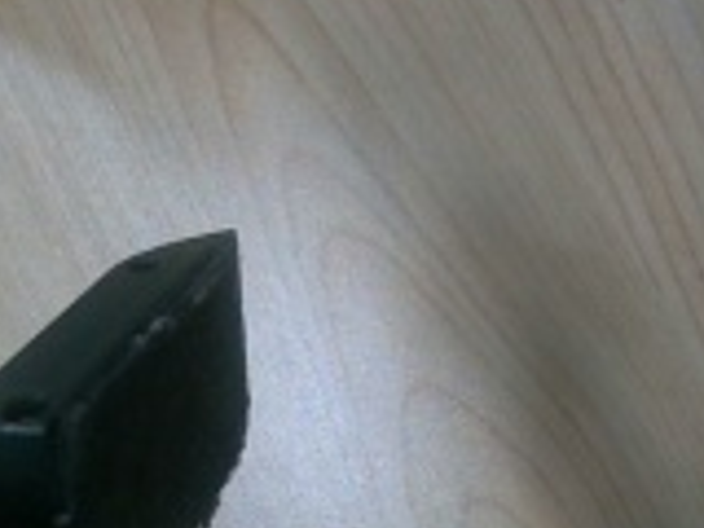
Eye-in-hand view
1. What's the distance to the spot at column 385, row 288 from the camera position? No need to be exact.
About 16 cm.
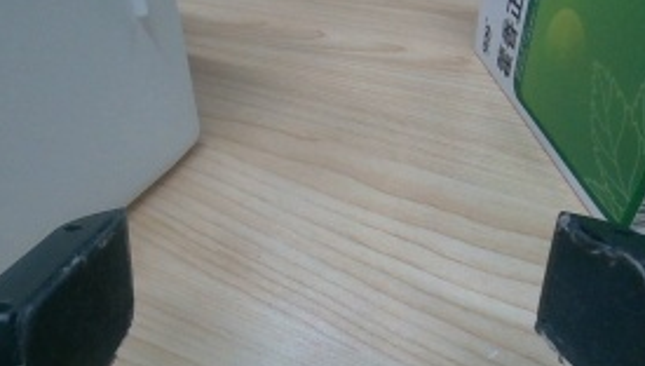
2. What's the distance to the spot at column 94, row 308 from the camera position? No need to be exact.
About 8 cm.
